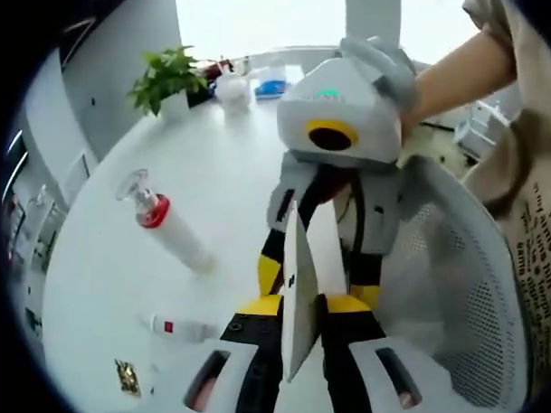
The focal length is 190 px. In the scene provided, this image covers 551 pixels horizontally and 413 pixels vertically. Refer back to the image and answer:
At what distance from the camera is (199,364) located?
0.147 ft

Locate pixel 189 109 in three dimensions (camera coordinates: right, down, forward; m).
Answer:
(-0.446, -0.487, 0.810)

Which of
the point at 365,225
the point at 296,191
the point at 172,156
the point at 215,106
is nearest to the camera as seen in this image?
the point at 365,225

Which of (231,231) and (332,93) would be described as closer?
(332,93)

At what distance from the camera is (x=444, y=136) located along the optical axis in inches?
63.62

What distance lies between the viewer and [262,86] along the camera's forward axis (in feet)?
2.164

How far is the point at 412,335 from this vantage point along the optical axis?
14.6 centimetres

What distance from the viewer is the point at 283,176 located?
0.510ft

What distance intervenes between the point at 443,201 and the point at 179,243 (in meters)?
0.282

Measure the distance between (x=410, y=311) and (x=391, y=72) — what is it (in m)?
0.246

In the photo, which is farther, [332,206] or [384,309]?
[332,206]

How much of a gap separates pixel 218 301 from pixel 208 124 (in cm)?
58.9

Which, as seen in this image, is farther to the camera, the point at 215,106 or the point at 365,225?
the point at 215,106

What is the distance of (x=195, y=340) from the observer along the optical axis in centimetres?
17.9

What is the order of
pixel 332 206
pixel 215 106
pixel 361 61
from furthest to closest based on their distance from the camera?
1. pixel 215 106
2. pixel 332 206
3. pixel 361 61

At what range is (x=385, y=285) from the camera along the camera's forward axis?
19.9 centimetres

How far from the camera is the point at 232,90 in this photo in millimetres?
551

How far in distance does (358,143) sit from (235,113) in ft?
2.118

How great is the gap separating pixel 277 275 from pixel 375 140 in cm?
11.8

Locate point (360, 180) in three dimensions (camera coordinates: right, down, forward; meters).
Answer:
(0.059, -0.019, 0.124)

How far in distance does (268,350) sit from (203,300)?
218 millimetres

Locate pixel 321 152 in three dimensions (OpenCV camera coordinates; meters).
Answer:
(0.029, -0.035, 0.118)

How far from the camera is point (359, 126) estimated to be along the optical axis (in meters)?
0.084
